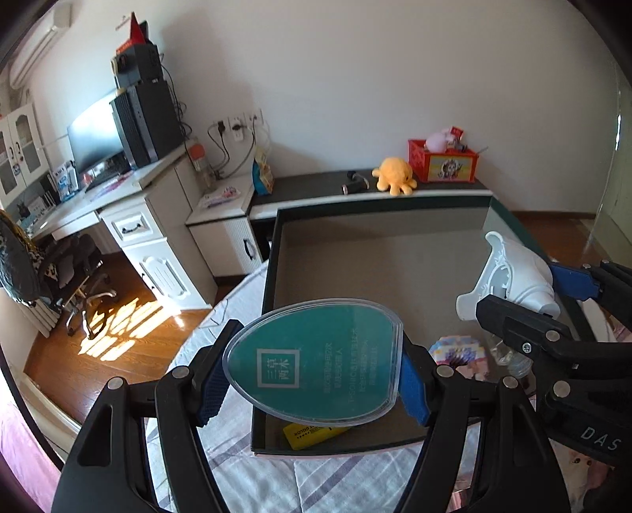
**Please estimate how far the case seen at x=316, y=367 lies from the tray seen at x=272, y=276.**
13.2 cm.

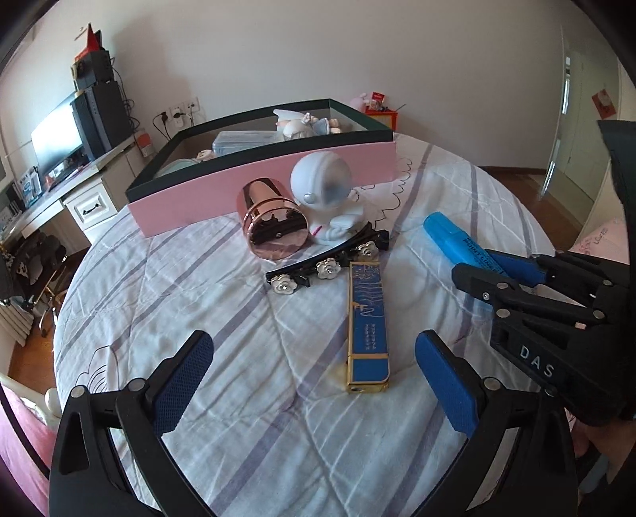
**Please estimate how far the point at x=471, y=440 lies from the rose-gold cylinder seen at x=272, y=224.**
15.8 cm.

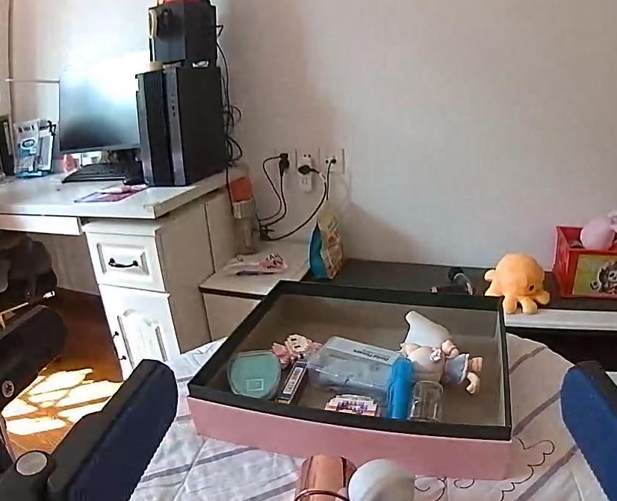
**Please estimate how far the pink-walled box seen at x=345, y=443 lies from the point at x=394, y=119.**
126.8 cm.

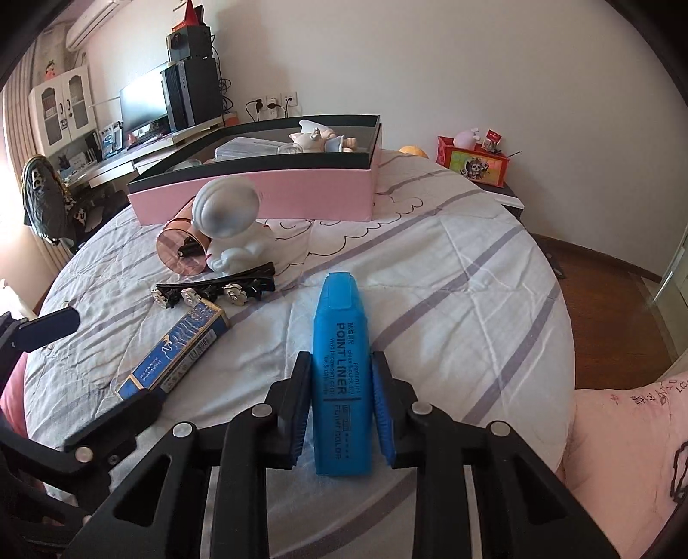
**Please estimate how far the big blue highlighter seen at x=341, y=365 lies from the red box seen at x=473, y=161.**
125.4 cm.

